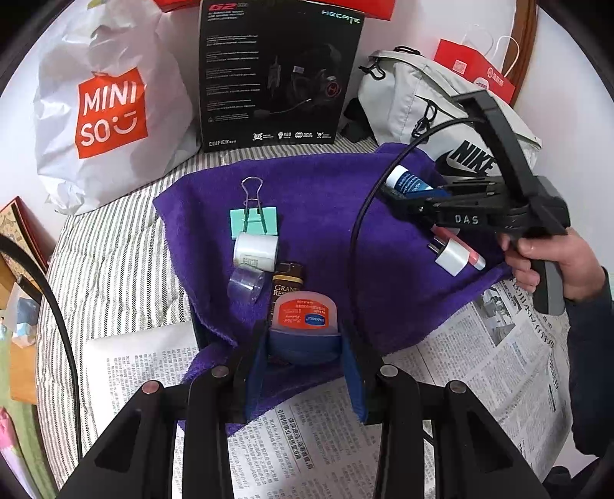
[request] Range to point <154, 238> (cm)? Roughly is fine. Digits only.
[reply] 20
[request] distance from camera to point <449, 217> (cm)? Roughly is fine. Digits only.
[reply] 15
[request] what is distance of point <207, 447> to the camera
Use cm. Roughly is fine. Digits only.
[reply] 4
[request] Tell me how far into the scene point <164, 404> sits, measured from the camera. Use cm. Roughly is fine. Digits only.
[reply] 6
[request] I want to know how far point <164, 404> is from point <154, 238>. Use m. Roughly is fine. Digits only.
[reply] 0.19
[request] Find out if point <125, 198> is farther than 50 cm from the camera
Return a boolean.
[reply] false
